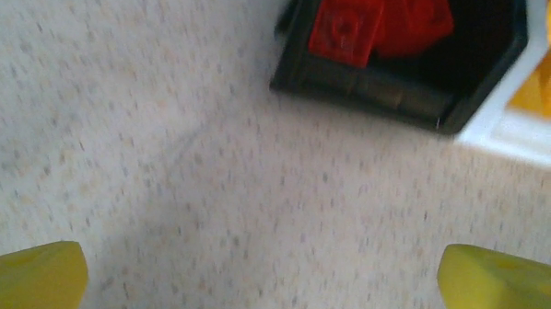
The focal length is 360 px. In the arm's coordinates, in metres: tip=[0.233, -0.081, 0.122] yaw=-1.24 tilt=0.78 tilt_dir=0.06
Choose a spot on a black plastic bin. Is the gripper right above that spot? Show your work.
Black plastic bin: at (435, 90)
Going straight down, the gripper lands at: (209, 245)
Error right in the picture ≈ 0.121 m
Error up in the picture ≈ 0.087 m
Picture right, in the arm's axes = (cos(yaw), sin(yaw)) = (cos(-1.24), sin(-1.24)) = (0.325, -0.946)
Picture up, in the arm's axes = (-sin(yaw), cos(yaw)) = (0.946, 0.325)
Move = error right × picture right + error up × picture up = 0.121 × (0.325, -0.946) + 0.087 × (0.946, 0.325) = (0.122, -0.086) m
Goal = tip + move = (0.233, -0.081) + (0.122, -0.086) = (0.355, -0.167) m
Distance to move = √(0.122² + (-0.086)²) = 0.149 m
Lined up (within 0.02 m)? 0.149 ≥ 0.02, so no
